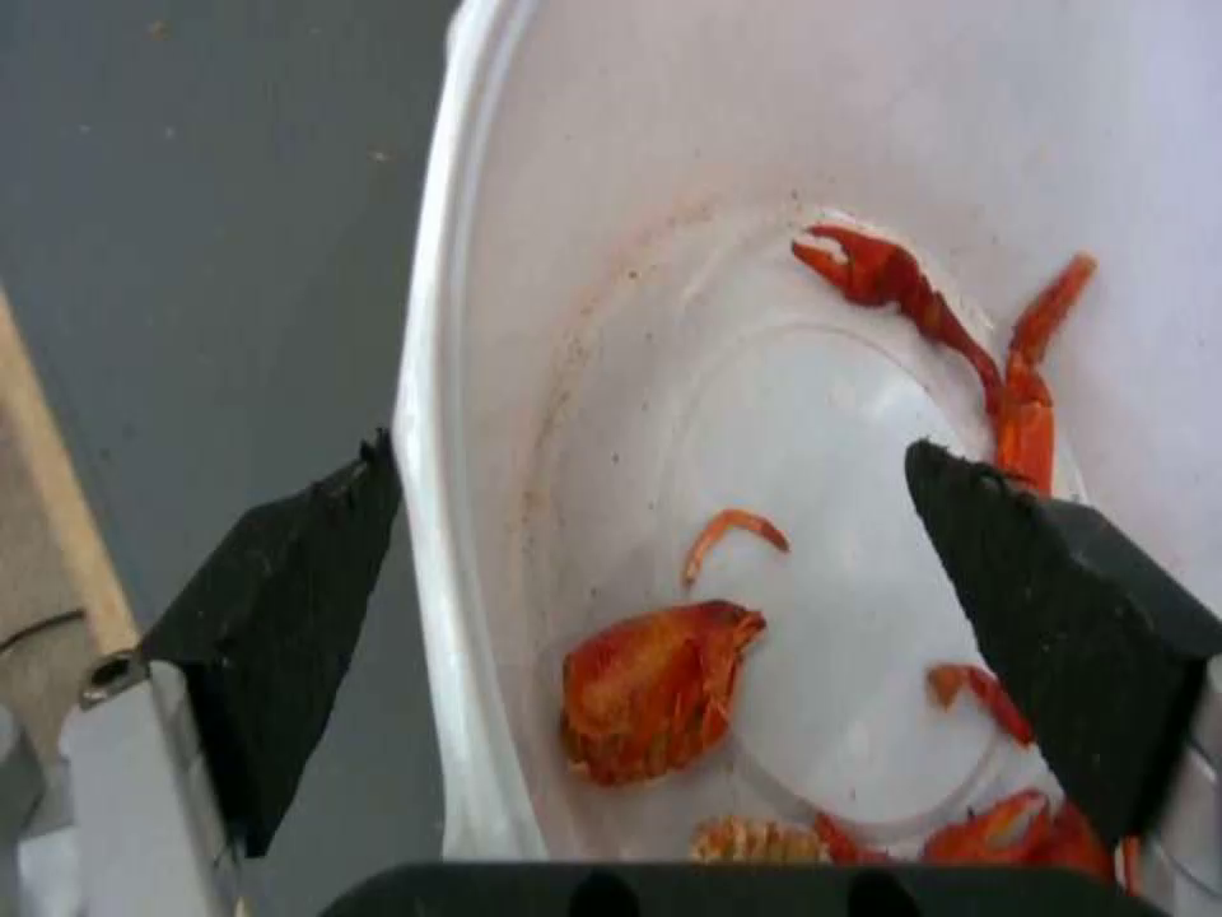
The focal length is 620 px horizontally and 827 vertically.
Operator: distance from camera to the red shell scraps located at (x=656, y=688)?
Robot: approx. 0.151 meters
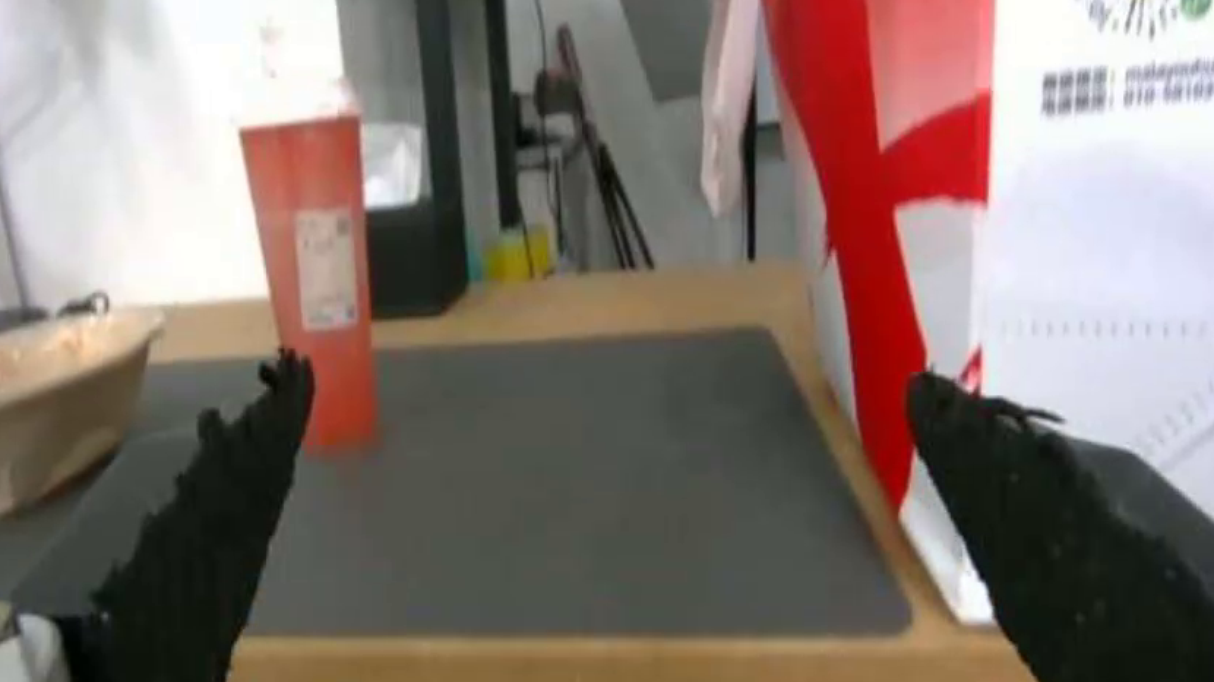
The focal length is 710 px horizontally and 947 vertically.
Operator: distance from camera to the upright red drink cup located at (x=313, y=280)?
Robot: approx. 0.471 meters
